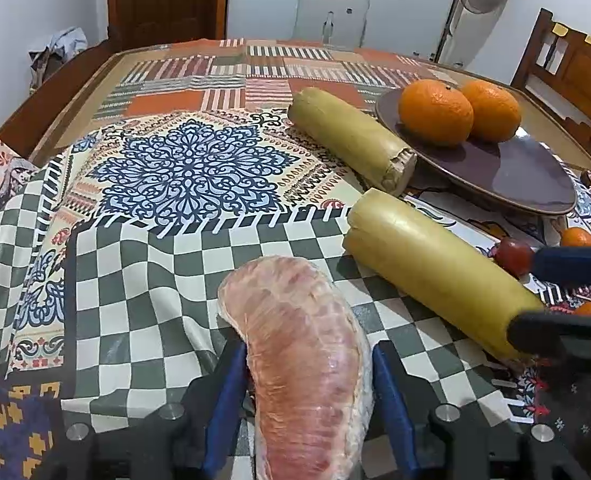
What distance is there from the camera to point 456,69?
1.28 m

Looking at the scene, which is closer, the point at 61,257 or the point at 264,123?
the point at 61,257

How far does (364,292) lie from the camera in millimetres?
153

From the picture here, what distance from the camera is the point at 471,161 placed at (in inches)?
9.58

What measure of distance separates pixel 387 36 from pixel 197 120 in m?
2.12

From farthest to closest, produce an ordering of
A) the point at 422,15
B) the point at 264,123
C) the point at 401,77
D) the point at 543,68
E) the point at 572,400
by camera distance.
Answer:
the point at 422,15
the point at 543,68
the point at 401,77
the point at 264,123
the point at 572,400

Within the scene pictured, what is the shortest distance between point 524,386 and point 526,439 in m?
0.08

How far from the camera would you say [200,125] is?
256 millimetres

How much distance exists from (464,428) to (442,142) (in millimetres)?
223

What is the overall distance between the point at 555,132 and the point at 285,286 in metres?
1.50

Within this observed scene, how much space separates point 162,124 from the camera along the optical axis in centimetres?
25.6

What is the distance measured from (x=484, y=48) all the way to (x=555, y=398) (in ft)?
7.22

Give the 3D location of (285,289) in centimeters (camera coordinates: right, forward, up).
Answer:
(-0.4, 12.4, -1.8)

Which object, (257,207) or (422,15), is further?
(422,15)

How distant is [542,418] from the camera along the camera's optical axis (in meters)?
0.11

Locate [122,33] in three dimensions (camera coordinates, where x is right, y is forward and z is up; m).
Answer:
(-1.371, 1.978, 1.655)

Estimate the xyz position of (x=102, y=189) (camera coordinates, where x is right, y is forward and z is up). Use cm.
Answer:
(-11.7, 17.5, 3.2)

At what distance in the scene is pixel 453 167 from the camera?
0.23 metres

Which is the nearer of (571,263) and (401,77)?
(571,263)

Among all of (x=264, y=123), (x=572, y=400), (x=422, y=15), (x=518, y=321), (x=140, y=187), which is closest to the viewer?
(x=518, y=321)

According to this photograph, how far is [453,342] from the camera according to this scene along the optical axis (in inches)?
5.31

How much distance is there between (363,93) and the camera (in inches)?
31.87

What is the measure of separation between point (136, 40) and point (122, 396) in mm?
2829
